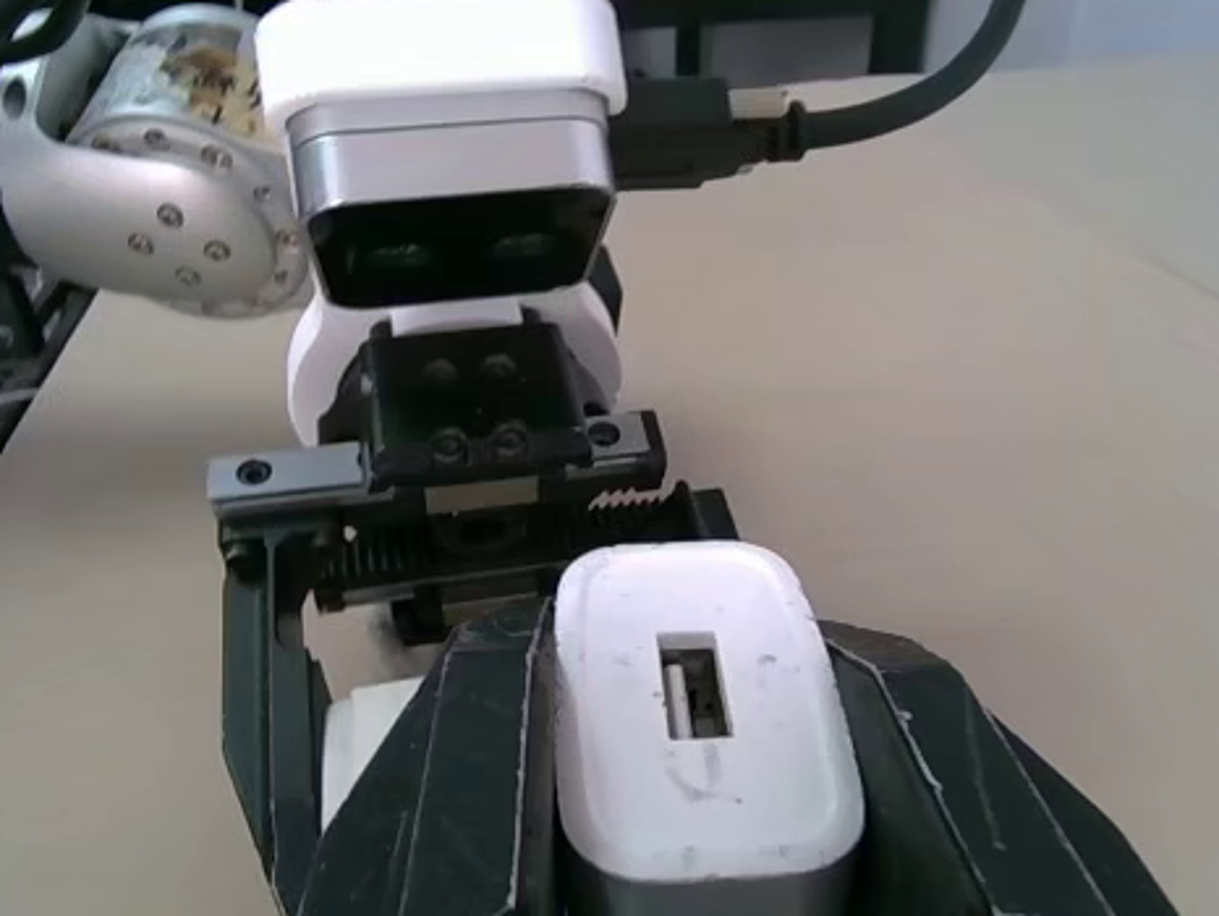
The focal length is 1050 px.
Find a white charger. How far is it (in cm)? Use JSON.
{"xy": [699, 757], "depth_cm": 7.7}
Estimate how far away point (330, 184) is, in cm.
13.2
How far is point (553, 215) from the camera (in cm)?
14.6
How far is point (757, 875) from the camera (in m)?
0.071
